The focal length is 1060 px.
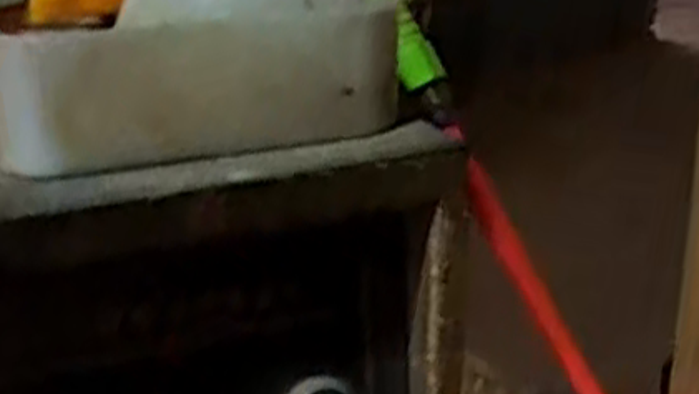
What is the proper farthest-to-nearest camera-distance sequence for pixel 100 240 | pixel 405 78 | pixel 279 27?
pixel 405 78, pixel 279 27, pixel 100 240

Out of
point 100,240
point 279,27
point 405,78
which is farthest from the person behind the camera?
point 405,78

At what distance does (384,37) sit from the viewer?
1.358 ft

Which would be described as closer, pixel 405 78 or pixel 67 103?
pixel 67 103

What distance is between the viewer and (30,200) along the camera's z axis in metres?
0.355

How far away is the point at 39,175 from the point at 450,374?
176mm

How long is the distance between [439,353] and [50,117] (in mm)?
172

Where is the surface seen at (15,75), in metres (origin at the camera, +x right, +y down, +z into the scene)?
(-0.113, -0.041, 0.354)

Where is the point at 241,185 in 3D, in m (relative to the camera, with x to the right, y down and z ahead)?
(-0.037, -0.004, 0.359)

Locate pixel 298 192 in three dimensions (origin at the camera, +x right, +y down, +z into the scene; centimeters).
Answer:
(-1.8, -0.2, 37.1)

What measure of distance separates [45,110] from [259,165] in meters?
0.078

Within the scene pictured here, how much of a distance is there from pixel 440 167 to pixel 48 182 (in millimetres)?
139

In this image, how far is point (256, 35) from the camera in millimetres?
393

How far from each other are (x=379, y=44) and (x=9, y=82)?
13.9 cm

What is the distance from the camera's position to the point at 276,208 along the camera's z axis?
374 mm

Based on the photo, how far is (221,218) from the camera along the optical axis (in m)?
0.368

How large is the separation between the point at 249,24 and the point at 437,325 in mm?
135

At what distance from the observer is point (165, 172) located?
367mm

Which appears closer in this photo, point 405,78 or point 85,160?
point 85,160

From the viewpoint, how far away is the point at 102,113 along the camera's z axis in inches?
14.22

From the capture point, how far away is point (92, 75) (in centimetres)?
35.2

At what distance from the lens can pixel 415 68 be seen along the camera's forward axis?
1.639ft

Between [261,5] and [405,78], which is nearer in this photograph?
[261,5]
